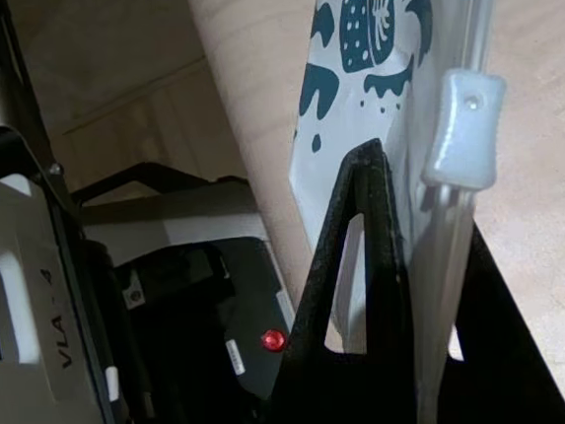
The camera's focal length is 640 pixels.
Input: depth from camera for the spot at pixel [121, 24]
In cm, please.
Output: About 122.7 cm
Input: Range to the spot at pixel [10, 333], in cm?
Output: About 35.4 cm
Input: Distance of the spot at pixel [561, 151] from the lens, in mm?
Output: About 249 mm
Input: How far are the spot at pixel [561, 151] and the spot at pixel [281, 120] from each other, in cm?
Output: About 11.9 cm
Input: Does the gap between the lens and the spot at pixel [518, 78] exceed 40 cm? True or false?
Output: False
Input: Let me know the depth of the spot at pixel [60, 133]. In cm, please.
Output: About 122.4 cm
